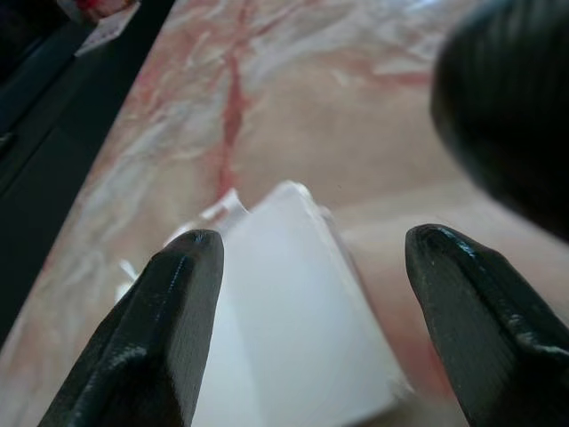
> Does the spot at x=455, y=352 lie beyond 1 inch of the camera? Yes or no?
yes
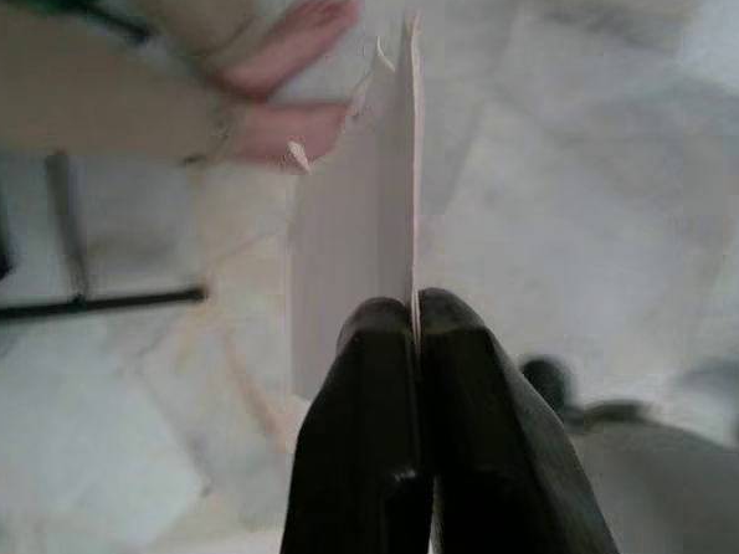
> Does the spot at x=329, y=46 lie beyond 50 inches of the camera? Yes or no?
no
